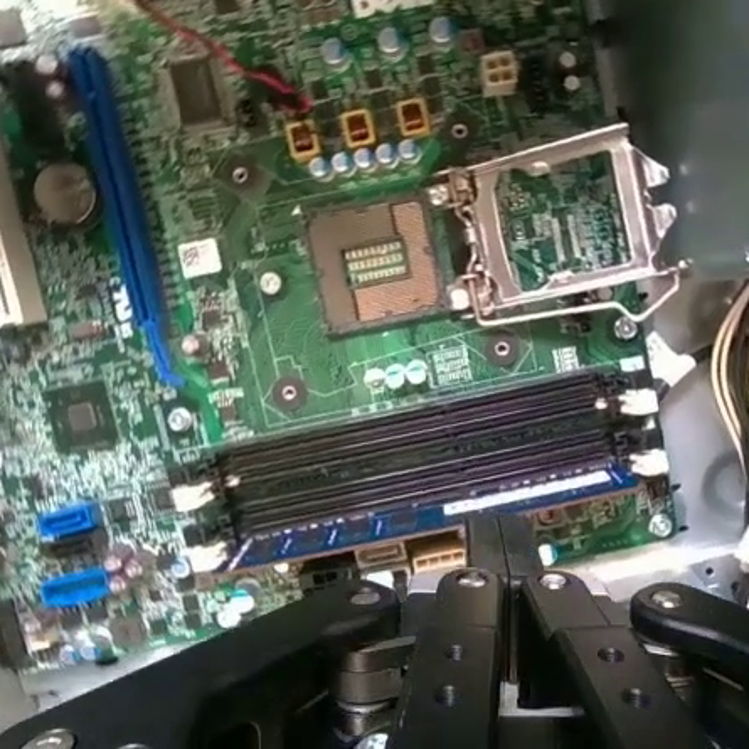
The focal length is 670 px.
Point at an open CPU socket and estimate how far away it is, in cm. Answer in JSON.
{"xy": [374, 263], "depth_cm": 22.7}
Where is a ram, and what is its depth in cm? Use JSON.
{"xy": [401, 515], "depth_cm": 21.9}
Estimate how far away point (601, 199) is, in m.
0.227
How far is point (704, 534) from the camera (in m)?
0.250
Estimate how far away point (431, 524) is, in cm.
21.3
